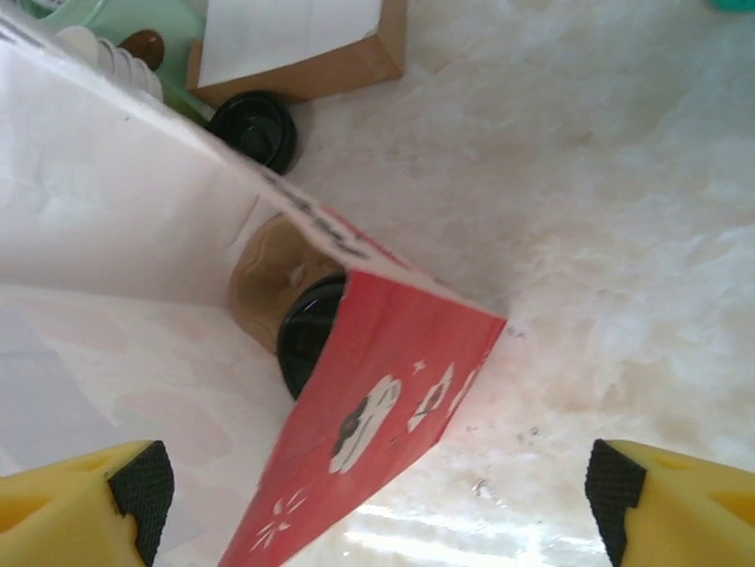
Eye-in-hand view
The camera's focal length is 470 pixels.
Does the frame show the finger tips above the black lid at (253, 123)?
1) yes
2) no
2)
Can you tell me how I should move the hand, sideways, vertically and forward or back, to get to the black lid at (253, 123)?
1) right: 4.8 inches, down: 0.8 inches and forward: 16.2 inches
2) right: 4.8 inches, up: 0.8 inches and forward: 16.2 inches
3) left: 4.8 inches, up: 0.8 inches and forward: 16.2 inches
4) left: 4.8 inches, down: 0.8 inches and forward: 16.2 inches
3)
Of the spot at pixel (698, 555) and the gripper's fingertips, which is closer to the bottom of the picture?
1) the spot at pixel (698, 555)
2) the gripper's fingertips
1)
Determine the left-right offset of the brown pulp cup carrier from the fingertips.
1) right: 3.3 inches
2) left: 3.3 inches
2)
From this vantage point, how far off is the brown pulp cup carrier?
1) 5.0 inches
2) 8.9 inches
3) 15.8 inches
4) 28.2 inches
3)
